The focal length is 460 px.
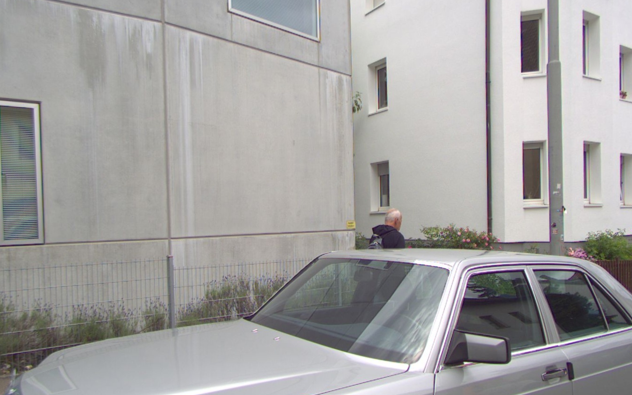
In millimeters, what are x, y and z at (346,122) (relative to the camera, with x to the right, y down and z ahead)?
(563, -1398, 9307)

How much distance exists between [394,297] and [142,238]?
391cm

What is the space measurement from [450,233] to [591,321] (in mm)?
8392

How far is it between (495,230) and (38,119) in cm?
1037

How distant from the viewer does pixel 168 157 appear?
640cm

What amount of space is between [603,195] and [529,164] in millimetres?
3180

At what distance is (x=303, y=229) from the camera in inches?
328

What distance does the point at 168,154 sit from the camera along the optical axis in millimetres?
6404

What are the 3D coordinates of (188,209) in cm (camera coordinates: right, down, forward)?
(-186, 17, 659)

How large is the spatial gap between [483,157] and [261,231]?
7087mm

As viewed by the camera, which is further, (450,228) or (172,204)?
(450,228)

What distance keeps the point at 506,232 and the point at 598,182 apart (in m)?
3.28

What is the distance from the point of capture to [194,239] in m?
6.64

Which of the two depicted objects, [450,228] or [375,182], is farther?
[375,182]

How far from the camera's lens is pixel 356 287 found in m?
3.65

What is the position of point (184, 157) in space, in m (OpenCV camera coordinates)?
(-1.90, -0.56, 6.57)

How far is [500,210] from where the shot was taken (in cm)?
1197

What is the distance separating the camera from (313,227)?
27.8 ft

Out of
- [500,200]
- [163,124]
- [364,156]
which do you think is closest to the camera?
[163,124]

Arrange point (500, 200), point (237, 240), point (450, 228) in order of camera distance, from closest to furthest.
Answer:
point (237, 240)
point (500, 200)
point (450, 228)

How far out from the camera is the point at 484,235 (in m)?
11.3

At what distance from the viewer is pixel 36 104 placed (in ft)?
17.8

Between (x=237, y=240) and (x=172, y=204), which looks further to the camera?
(x=237, y=240)
